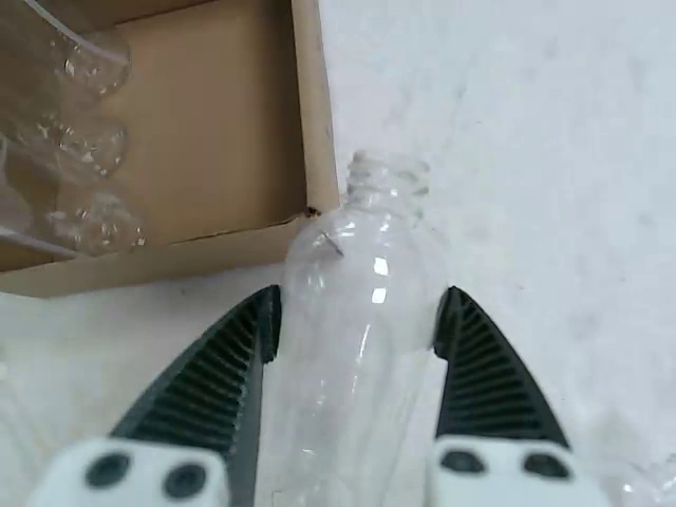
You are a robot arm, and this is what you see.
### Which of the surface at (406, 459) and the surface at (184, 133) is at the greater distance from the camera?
Farther: the surface at (184, 133)

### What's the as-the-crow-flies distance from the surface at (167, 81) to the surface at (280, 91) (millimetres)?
My estimate is 69 mm.

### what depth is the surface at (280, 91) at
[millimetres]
Depth: 248 mm.

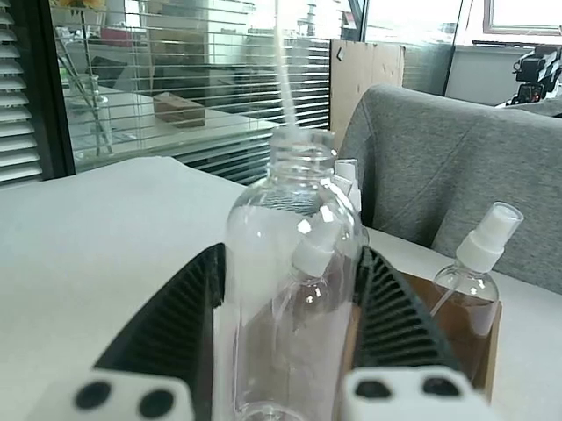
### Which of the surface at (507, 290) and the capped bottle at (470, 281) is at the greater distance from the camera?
Farther: the surface at (507, 290)

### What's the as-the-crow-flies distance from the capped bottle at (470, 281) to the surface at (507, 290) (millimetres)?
My estimate is 210 mm.

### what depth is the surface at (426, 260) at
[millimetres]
Depth: 487 mm.

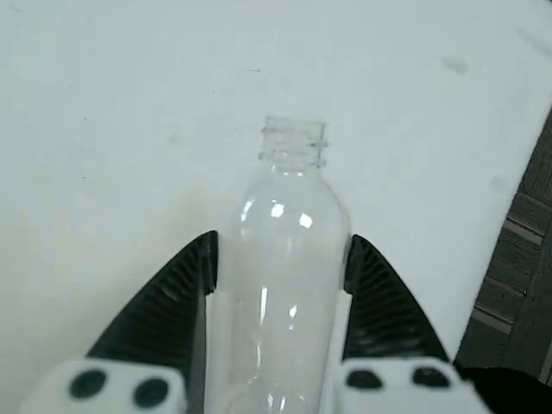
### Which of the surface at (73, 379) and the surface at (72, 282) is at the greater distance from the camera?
Farther: the surface at (72, 282)

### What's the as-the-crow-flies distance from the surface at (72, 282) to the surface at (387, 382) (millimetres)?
My estimate is 152 mm.

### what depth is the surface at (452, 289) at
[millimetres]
Depth: 186 mm.

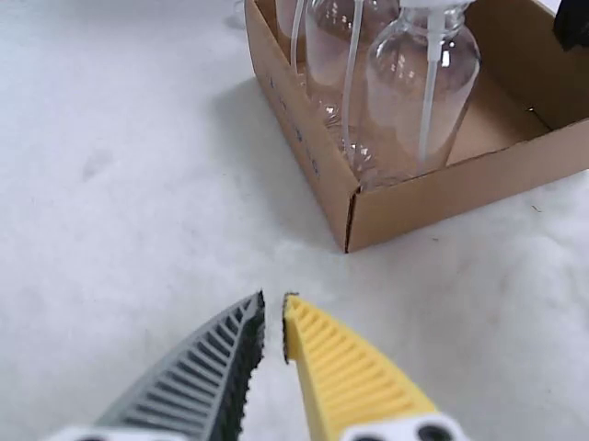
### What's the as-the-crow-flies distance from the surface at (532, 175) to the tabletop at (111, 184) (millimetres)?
My estimate is 249 mm.

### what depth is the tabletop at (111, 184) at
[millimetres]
Depth: 258 mm.

